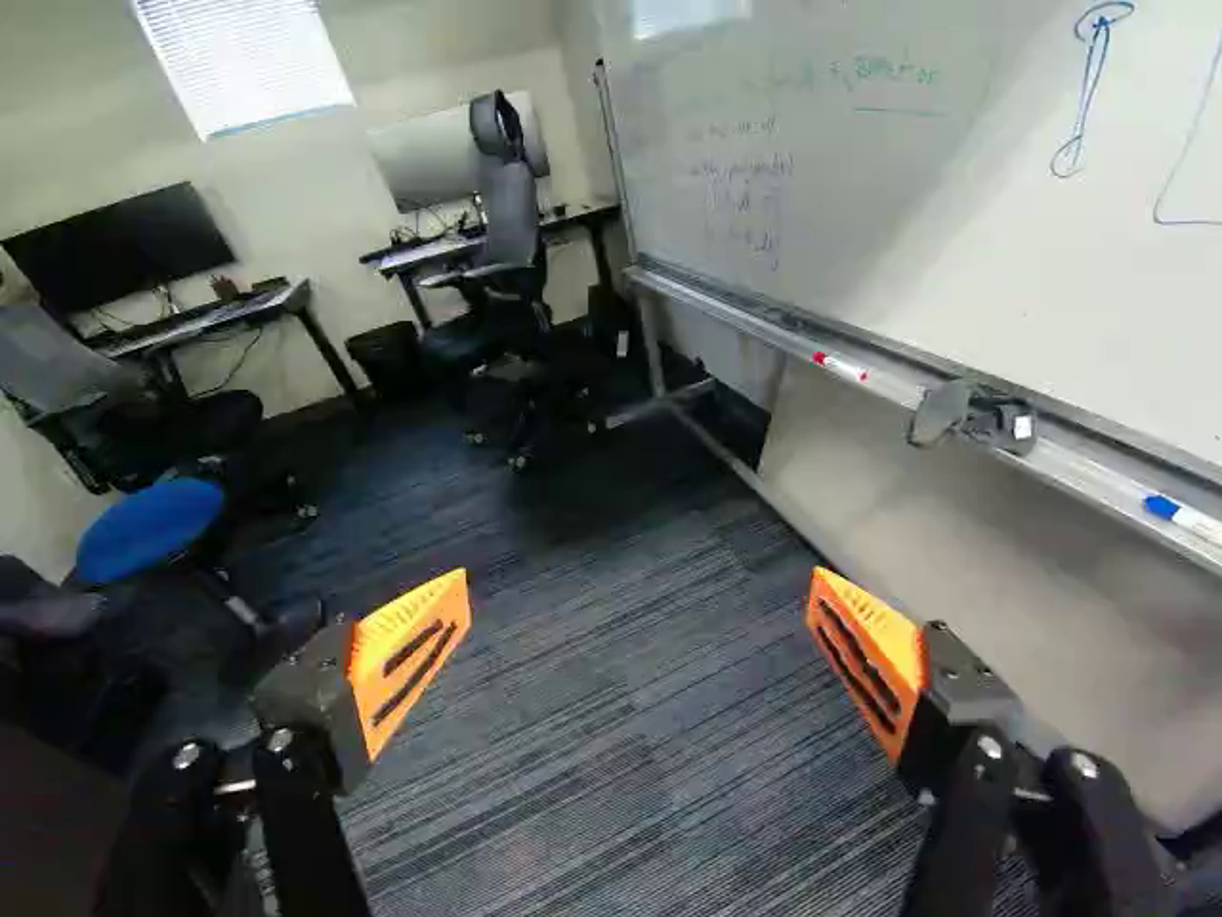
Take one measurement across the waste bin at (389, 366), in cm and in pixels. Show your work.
Actual span ~ 41.7 cm
Edge pixels: (379, 329), (400, 401)
Apparent span = sqrt((400 - 379)**2 + (401 - 329)**2) = 75 px
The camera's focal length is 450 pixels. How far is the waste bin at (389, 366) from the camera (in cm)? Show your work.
Distance = focal length * actual span / apparent span = 450 * 41.7 / 75 = 250.2 cm
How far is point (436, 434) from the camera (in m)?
2.36
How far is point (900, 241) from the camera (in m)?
0.67
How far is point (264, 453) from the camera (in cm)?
258.9
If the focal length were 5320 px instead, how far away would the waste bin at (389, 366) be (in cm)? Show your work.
Distance = focal length * actual span / apparent span = 5320 * 41.7 / 75 = 2957.9 cm
